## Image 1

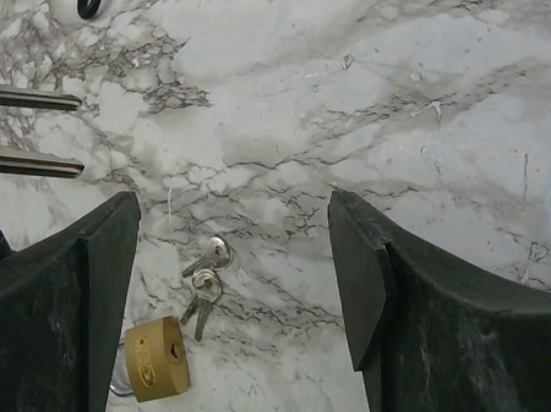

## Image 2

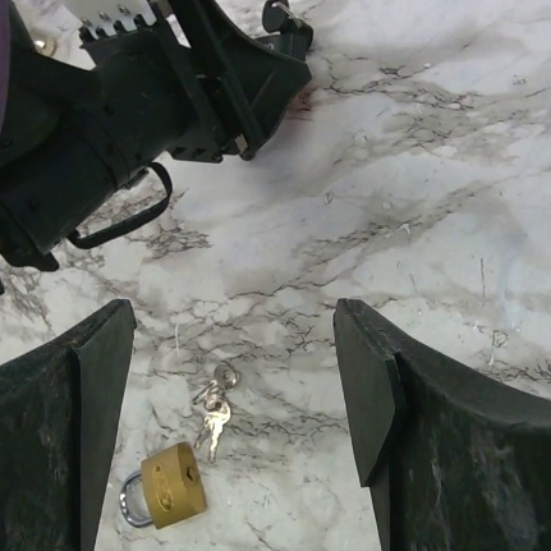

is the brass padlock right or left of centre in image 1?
left
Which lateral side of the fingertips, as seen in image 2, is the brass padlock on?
left
